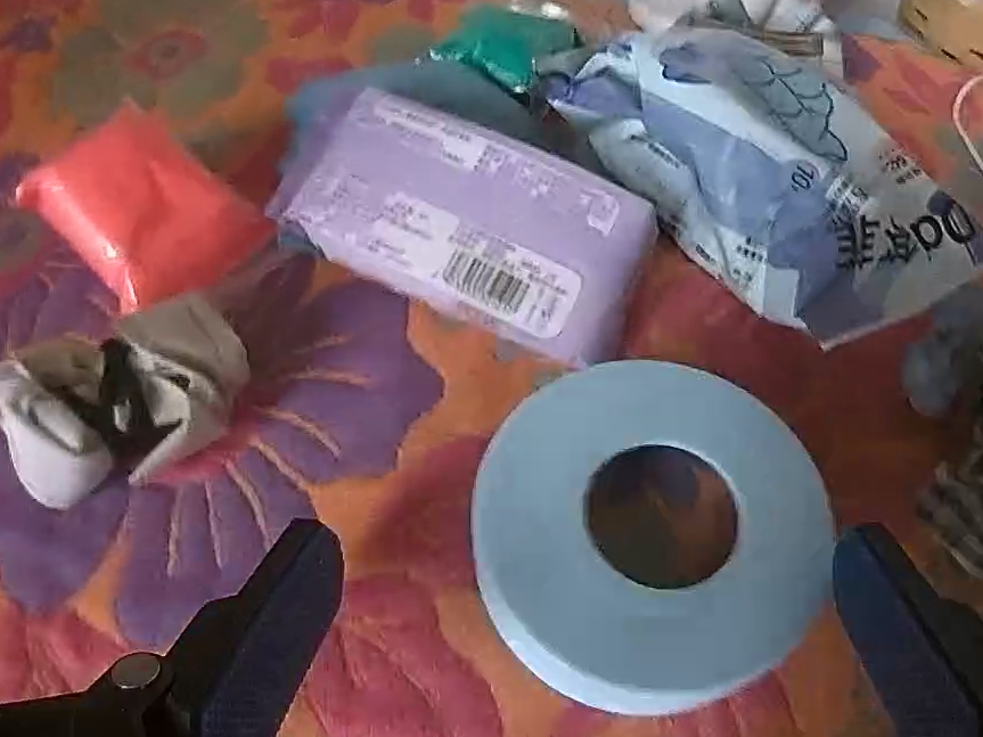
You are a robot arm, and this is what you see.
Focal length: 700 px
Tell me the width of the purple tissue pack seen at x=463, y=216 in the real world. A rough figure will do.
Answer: approx. 4 cm
